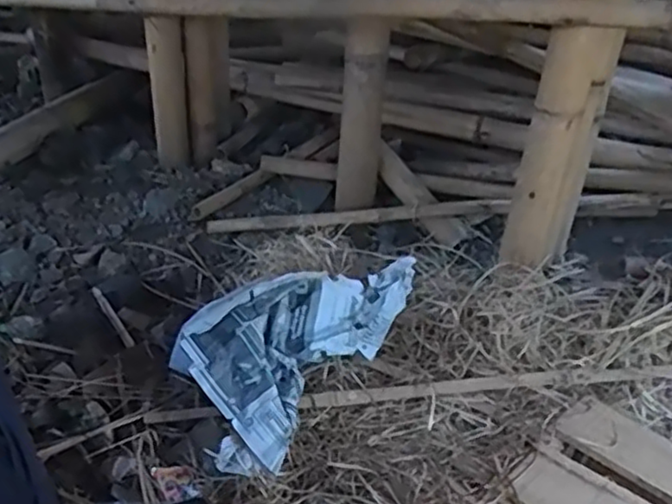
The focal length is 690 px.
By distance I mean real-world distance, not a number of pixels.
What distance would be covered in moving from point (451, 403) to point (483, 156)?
2.789 feet

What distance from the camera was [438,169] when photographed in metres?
1.797

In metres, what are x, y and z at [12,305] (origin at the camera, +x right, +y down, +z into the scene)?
(-0.603, 0.100, 1.257)

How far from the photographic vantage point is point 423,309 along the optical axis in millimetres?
1286

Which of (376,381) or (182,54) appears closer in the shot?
(376,381)

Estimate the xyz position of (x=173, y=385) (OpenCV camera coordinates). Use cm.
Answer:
(-27.4, 22.6, 112.9)

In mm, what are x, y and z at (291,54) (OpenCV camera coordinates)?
(-154, -653, 2403)

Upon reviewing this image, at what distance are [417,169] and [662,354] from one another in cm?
83.0

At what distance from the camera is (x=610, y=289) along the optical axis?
1241 mm

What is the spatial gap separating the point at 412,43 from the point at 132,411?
135.2cm

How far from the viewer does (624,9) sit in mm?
1100

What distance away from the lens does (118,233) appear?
58.77 inches

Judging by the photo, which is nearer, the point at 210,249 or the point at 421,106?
the point at 210,249

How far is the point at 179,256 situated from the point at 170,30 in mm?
526

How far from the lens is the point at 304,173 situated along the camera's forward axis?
1742 mm

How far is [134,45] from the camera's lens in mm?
2132

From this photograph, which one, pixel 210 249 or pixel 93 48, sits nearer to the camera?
pixel 210 249

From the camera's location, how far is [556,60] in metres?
1.212

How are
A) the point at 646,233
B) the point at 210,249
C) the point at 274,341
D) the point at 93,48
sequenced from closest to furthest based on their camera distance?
the point at 274,341 < the point at 210,249 < the point at 646,233 < the point at 93,48

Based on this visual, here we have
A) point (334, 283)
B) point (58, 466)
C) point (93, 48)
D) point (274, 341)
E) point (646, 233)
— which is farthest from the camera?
point (93, 48)

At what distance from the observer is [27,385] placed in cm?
106.5

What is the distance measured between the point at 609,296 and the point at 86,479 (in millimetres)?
923

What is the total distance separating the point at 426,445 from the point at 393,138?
116.8 centimetres
